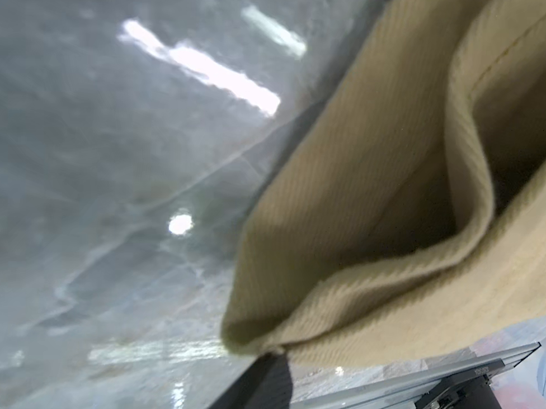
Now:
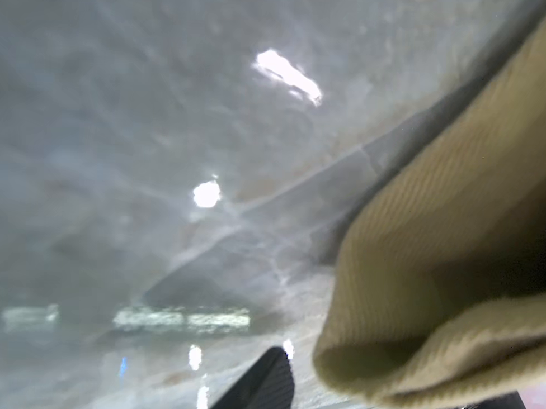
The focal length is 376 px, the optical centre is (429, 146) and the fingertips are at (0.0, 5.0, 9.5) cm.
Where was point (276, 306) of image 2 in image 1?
[198, 297]
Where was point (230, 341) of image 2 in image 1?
[160, 332]
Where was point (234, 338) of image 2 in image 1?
[163, 329]
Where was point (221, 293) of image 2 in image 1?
[140, 285]
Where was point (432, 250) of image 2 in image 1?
[326, 237]
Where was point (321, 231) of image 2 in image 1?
[222, 226]
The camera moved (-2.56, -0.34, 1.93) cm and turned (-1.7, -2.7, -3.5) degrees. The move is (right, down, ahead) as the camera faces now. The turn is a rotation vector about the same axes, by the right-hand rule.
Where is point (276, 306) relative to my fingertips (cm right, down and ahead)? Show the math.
Same point in image 1: (198, 297)
Lens distortion: small
Without the rotation = (198, 297) rotated by (1.7, 2.7, 3.5) degrees = (216, 267)
Disparity in x = 216 - 276 = -60 px
Pixels from centre = 216 - 429 = -213 px
Depth = (focal length * move right - pixels from centre * move ahead) / disparity = (376 * (-2.56) - (-213) * 1.93) / (-60) = (-962.56 - (-411.09)) / (-60) = -551.47 / (-60) = 9.2 cm
Right of the camera ≈ -3.7 cm
Down from the camera ≈ 3.7 cm
Offset = (right, down, depth) - fingertips = (-3.7, 3.7, 9.2) - (0.0, 5.0, 9.5) = (-3.7, -1.3, -0.3) cm
Between the fingers? maybe
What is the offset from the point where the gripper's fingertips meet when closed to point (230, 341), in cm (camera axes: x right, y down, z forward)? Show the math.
Same point in image 1: (160, 332)
Lens distortion: small
Without the rotation = (160, 332) rotated by (1.7, 2.7, 3.5) degrees = (179, 297)
Disparity in x = 179 - 230 = -51 px
Pixels from centre = 179 - 429 = -250 px
Depth = (focal length * move right - pixels from centre * move ahead) / disparity = (376 * (-2.56) - (-250) * 1.93) / (-51) = (-962.56 - (-482.5)) / (-51) = -480.06 / (-51) = 9.4 cm
Right of the camera ≈ -5.0 cm
Down from the camera ≈ 4.6 cm
Offset = (right, down, depth) - fingertips = (-5.0, 4.6, 9.4) - (0.0, 5.0, 9.5) = (-5.0, -0.4, -0.1) cm
Between the fingers? maybe
